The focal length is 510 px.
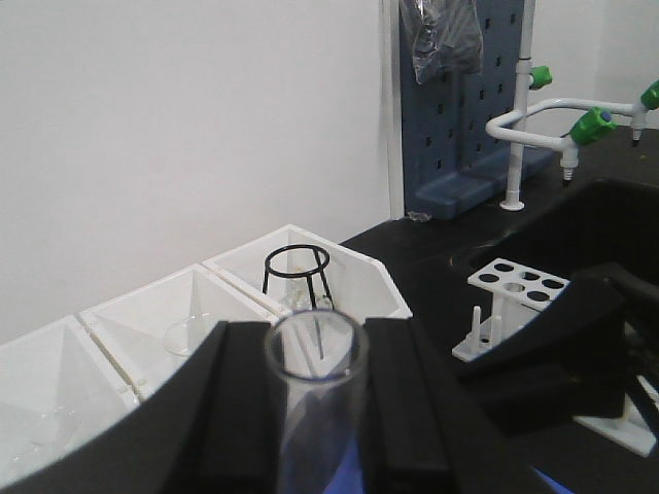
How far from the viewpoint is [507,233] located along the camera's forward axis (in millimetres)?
917

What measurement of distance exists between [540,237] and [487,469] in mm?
984

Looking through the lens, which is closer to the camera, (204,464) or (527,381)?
(204,464)

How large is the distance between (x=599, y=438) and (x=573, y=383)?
0.381 metres

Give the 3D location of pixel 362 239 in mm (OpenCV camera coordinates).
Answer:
(73, 21, 944)

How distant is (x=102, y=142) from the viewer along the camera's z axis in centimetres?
61.5

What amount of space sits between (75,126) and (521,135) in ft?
2.110

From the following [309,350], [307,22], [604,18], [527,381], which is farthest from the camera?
[604,18]

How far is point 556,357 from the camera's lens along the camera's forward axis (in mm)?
201

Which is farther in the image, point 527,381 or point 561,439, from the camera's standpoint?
point 561,439

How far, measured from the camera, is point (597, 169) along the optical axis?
1.142 m

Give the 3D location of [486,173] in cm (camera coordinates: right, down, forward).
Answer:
(33.8, -11.5, 105.9)

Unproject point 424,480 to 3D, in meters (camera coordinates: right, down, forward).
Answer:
(0.014, 0.035, 0.070)

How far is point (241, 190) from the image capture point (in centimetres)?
76.6

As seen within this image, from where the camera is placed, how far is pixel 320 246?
2.321 ft

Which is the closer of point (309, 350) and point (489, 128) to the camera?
point (309, 350)

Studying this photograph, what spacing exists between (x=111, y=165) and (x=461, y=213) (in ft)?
2.145

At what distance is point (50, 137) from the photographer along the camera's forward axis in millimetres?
576

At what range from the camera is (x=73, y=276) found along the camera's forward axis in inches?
24.95

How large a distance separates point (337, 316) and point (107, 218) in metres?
0.601

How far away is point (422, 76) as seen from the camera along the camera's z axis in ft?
2.736

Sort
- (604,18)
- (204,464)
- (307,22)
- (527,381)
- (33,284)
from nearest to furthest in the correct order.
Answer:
1. (204,464)
2. (527,381)
3. (33,284)
4. (307,22)
5. (604,18)

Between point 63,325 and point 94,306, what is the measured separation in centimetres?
8.2
